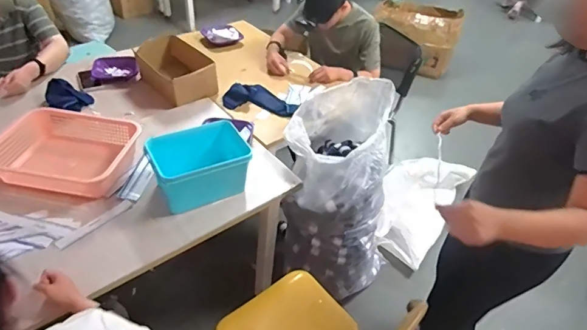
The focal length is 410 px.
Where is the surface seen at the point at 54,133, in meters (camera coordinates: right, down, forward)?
(-0.823, -0.110, 1.406)

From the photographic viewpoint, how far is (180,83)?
1569 millimetres

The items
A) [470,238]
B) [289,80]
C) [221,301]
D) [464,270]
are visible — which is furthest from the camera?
[289,80]

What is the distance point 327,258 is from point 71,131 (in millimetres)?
1072

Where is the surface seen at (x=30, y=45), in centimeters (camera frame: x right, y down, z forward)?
(-119.6, -54.3, 185.4)

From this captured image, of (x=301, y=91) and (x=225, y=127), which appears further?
(x=301, y=91)

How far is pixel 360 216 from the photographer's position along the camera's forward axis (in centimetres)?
159.7

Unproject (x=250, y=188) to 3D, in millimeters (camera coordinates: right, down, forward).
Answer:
(-139, 77, 1301)

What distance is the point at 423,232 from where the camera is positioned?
2241mm

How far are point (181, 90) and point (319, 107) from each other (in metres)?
0.540

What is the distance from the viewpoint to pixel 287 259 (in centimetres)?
186.7

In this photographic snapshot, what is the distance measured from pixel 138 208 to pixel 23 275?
32.1 centimetres

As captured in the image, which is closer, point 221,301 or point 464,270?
point 464,270

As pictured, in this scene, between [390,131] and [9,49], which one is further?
[390,131]

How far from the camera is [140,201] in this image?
3.993 ft

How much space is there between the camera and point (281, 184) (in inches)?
52.53

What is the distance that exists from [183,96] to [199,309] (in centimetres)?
88.9

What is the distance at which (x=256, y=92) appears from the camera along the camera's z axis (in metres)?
1.723

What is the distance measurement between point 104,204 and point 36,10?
3.677ft

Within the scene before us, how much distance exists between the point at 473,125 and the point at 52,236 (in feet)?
6.965

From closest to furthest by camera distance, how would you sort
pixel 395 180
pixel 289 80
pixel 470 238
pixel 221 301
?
1. pixel 470 238
2. pixel 221 301
3. pixel 289 80
4. pixel 395 180

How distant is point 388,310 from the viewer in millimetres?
2044

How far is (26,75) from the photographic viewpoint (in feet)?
5.438
